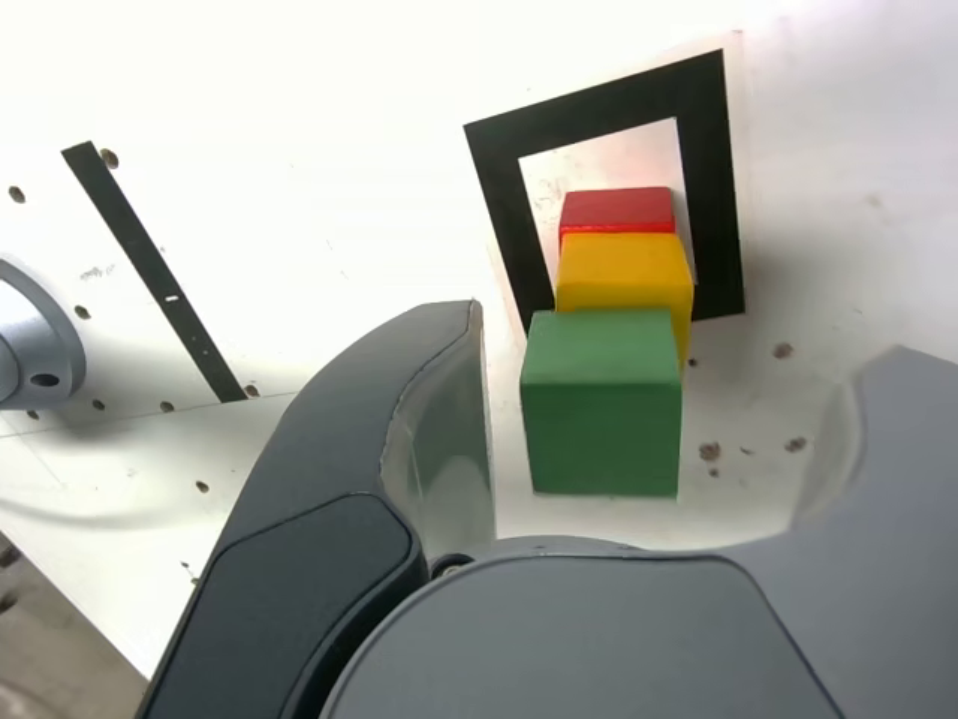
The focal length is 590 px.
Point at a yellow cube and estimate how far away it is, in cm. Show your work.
Pixel: (609, 270)
Opposite edges: (557, 290), (692, 301)
Size in pixels = sqrt((692 - 557)^2 + (301 - 290)^2) = 135 px
Physical size ≈ 4.0 cm
Depth = focal length * physical size / size in pixels = 590 * 4.0 / 135 = 17.5 cm
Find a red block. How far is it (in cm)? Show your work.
Pixel: (639, 208)
Opposite edges: (559, 220), (671, 205)
Size in pixels = sqrt((671 - 559)^2 + (220 - 205)^2) = 113 px
Physical size ≈ 4.1 cm
Depth = focal length * physical size / size in pixels = 590 * 4.1 / 113 = 21.4 cm
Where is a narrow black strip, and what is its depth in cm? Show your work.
Pixel: (105, 193)
Opposite edges: (75, 147), (237, 399)
Size in pixels = sqrt((237 - 75)^2 + (399 - 147)^2) = 300 px
Physical size ≈ 14.8 cm
Depth = focal length * physical size / size in pixels = 590 * 14.8 / 300 = 29.1 cm
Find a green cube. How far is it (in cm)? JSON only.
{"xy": [600, 385], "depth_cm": 14.7}
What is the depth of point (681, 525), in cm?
32.7
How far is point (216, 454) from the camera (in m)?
0.370
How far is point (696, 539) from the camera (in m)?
0.331
